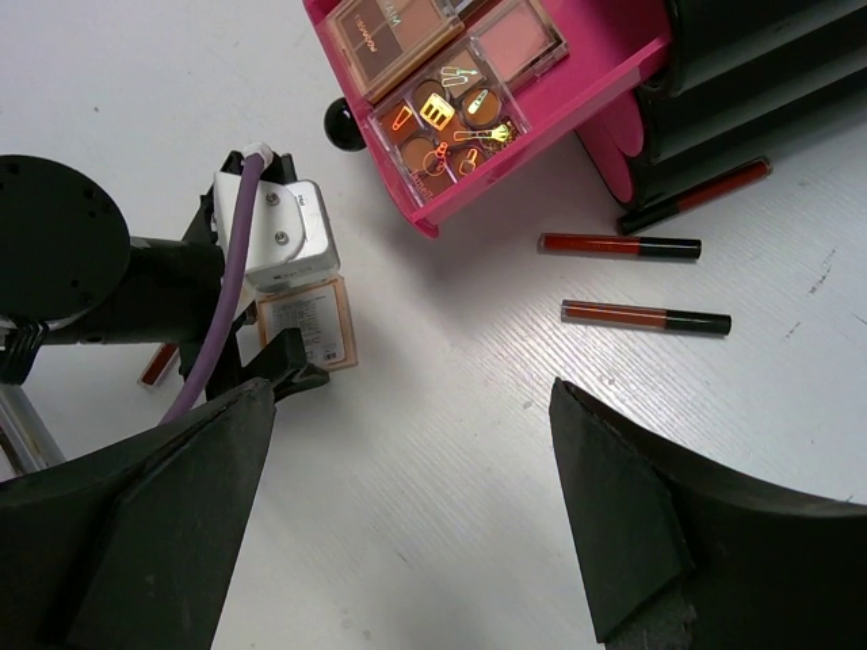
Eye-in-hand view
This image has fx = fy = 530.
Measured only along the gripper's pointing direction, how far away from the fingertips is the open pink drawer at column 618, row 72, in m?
0.147
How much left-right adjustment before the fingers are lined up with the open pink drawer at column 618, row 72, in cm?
right: 8.4
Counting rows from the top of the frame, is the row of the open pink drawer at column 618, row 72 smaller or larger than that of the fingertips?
smaller
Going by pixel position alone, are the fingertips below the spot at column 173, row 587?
no
